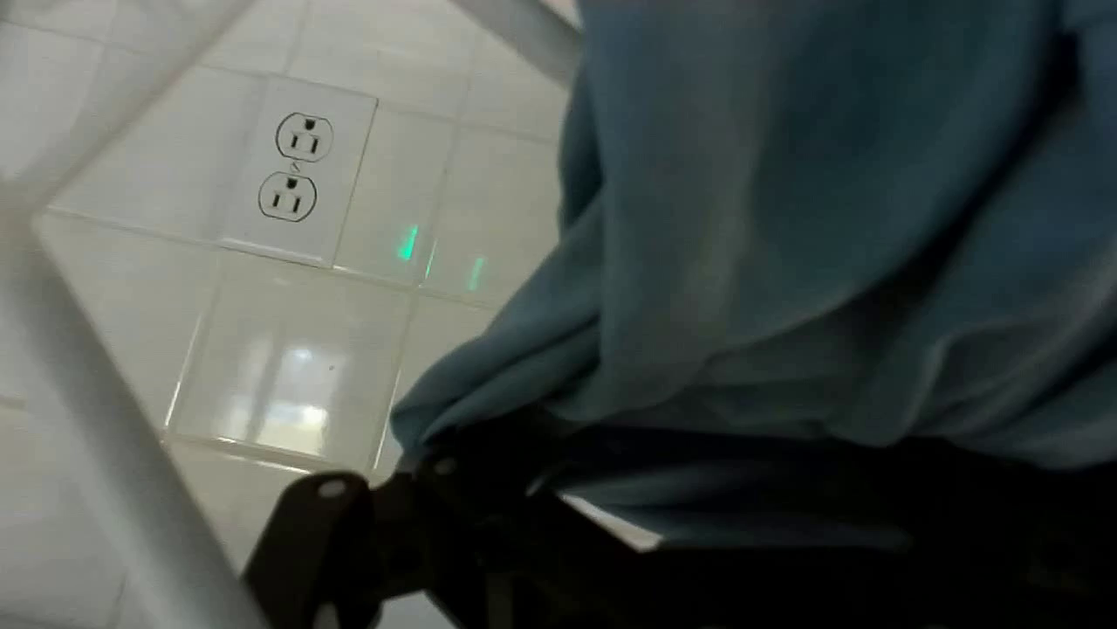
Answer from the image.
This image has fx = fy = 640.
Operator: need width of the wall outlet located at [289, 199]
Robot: 6.6 centimeters.
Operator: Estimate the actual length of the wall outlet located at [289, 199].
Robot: 11.0 centimeters.
